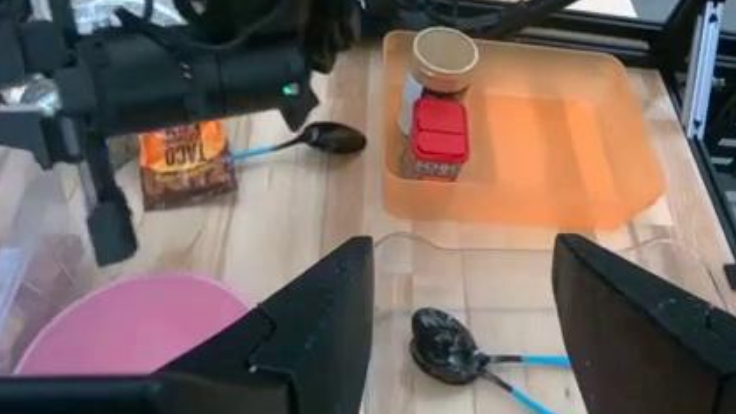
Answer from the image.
* **required lateral move for the brown packet:** Left
* **depth of the spoon:** 53.7 centimetres
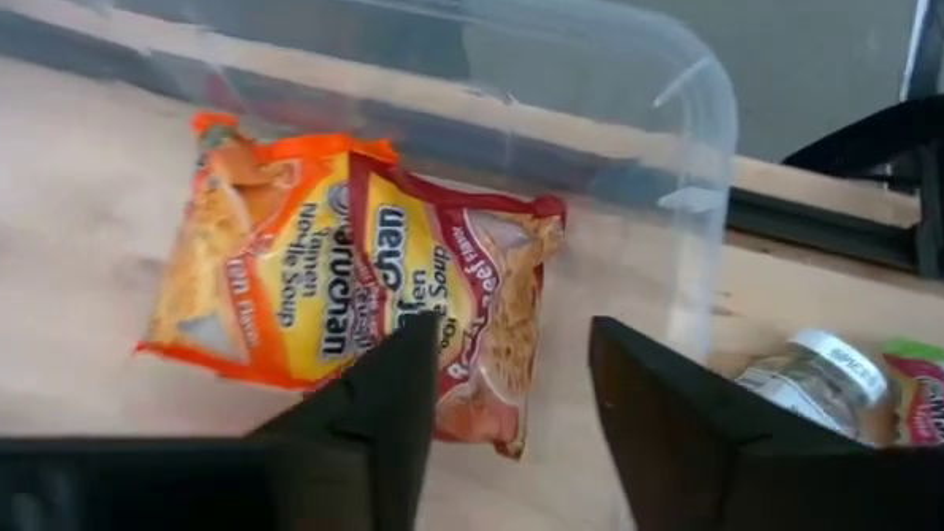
* **required lateral move for the red ramen packet seen at x=468, y=317:** Left
* **depth of the orange packet seen at x=254, y=292:** 24.4 centimetres
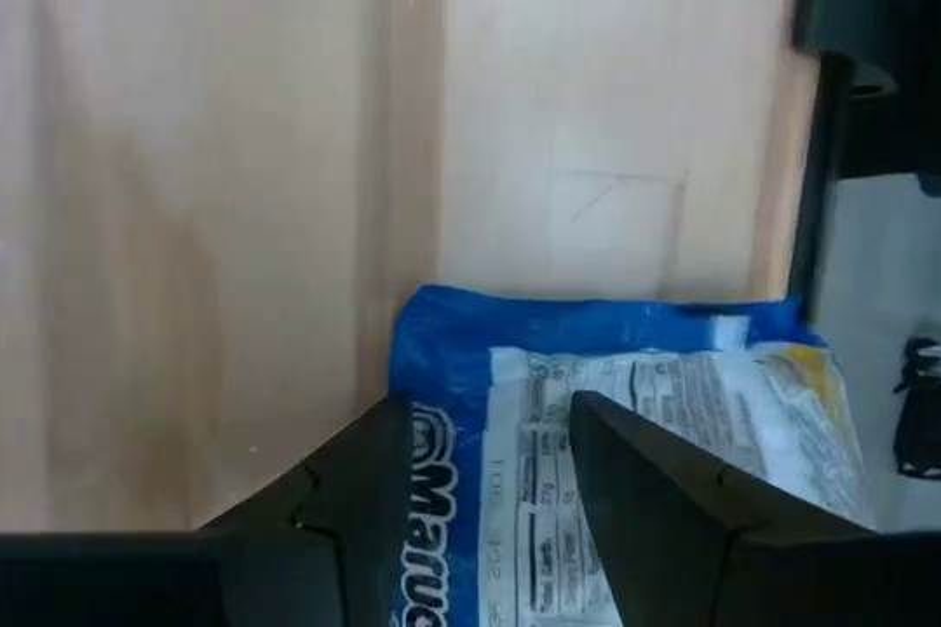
* **required lateral move for the packet seen at x=685, y=394:** Right
* **depth of the packet seen at x=685, y=394:** 11.5 centimetres
